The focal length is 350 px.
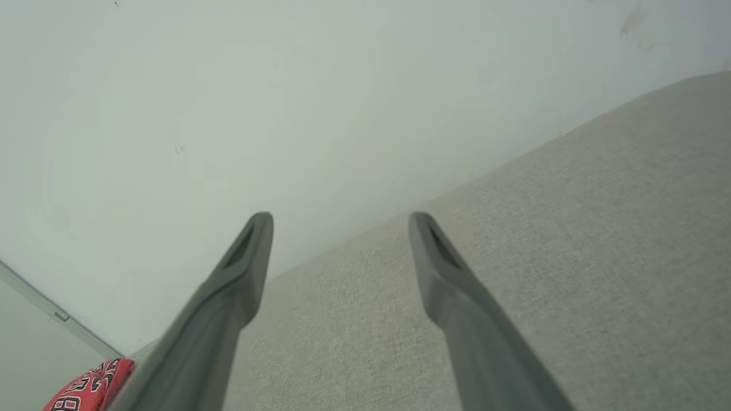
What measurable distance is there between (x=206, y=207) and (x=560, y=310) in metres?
0.64

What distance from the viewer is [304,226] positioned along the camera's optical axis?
695 millimetres

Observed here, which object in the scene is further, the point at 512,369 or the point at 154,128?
the point at 154,128

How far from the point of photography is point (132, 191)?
0.67 meters

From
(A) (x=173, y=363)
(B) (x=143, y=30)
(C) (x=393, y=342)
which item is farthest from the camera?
(B) (x=143, y=30)

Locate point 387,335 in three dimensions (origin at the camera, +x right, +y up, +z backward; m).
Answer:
(0.018, -0.113, -0.298)

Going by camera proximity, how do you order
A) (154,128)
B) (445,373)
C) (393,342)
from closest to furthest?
(445,373)
(393,342)
(154,128)

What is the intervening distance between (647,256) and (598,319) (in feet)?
0.19

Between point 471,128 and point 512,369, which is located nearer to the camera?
point 512,369

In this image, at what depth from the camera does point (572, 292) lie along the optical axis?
0.24 meters

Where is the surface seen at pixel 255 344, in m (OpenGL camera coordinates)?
(-0.129, -0.164, -0.391)

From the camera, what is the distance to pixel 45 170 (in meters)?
0.65

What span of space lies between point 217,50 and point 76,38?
261mm

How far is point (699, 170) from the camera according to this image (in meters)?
0.27

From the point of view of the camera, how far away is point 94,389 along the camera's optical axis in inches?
18.86

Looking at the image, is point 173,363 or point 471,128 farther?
point 471,128

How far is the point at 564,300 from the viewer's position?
0.793 feet

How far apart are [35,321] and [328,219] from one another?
82.7 cm

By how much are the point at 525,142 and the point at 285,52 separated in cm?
43.4

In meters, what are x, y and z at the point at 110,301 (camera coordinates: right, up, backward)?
(-0.661, -0.250, -0.819)

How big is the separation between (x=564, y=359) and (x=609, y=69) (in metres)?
0.53

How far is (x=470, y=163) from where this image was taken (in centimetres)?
62.6

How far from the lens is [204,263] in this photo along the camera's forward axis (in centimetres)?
74.5
